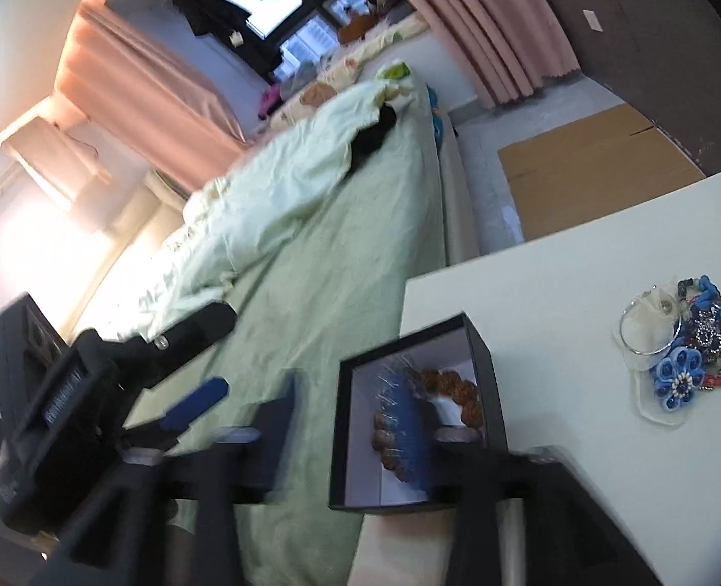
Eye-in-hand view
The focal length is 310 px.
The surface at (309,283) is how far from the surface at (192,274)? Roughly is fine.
51 cm
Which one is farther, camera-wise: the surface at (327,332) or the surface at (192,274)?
the surface at (192,274)
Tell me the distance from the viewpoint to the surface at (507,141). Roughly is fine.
115 cm
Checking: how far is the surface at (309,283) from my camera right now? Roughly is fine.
50 cm
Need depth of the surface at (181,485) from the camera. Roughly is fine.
6 cm
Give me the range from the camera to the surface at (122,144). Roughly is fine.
186 cm
